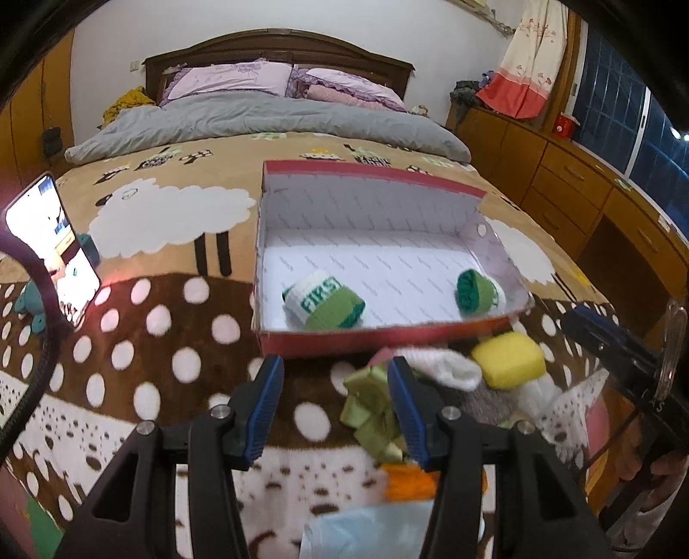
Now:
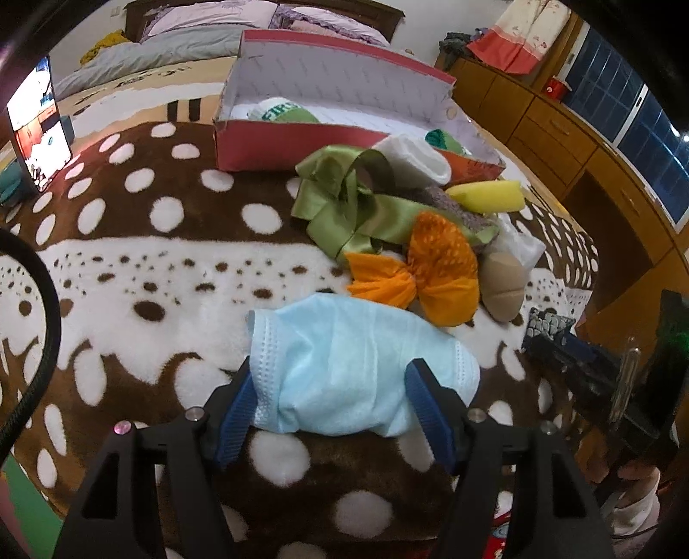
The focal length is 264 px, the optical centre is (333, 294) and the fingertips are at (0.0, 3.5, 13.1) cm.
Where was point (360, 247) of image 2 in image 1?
[396, 456]
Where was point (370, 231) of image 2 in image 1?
[405, 445]
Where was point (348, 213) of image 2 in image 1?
[387, 428]
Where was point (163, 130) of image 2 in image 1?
[196, 291]
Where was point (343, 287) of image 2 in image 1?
[383, 480]
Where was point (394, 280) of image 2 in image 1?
[421, 484]
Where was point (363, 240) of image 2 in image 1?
[398, 449]
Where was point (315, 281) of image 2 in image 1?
[361, 477]
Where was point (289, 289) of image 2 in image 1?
[341, 486]
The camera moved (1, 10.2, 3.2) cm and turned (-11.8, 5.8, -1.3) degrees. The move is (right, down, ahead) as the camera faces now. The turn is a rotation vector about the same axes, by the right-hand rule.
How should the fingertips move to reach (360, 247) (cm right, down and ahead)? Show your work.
Same point in image 1: (396, 456)
Lens distortion: too large to triangulate
Depth by eye ≈ 14.2 cm
Right of the camera = (x - centre x) × depth / focal length = (360 - 333) × 14.2 / 264 = 1.5 cm
Down from the camera = (y - centre y) × depth / focal length = (247 - 294) × 14.2 / 264 = -2.5 cm
From the fingertips = (right, down, depth) - fingertips = (1.5, -2.5, 14.2) - (0.0, 3.5, 13.1) = (1.5, -6.0, 1.1) cm
Would closing now pinch that exact spot? no
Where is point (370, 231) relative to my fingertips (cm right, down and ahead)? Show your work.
Same point in image 1: (405, 445)
Lens distortion: too large to triangulate
Depth by eye ≈ 13.8 cm
Right of the camera = (x - centre x) × depth / focal length = (370 - 333) × 13.8 / 264 = 1.9 cm
Down from the camera = (y - centre y) × depth / focal length = (231 - 294) × 13.8 / 264 = -3.3 cm
From the fingertips = (right, down, depth) - fingertips = (1.9, -3.3, 13.8) - (0.0, 3.5, 13.1) = (1.9, -6.8, 0.7) cm
Would closing now pinch that exact spot? no
